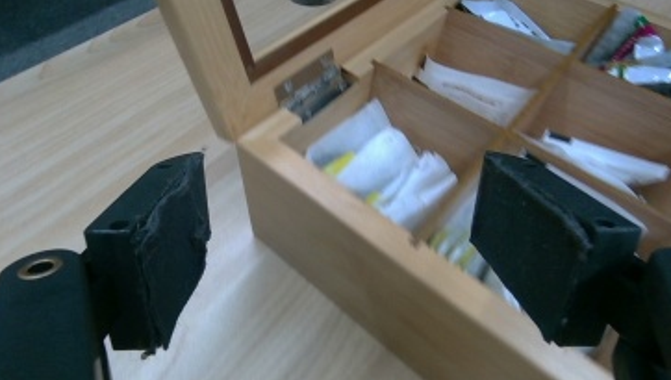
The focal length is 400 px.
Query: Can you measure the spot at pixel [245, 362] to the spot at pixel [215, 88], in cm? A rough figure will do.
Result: 12 cm.
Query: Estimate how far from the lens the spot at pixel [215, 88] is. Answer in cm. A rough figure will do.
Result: 15 cm.
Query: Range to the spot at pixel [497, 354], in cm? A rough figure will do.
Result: 13 cm.
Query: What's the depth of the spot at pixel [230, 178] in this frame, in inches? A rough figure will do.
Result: 9 in.
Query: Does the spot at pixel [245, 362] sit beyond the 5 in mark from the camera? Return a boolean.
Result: True
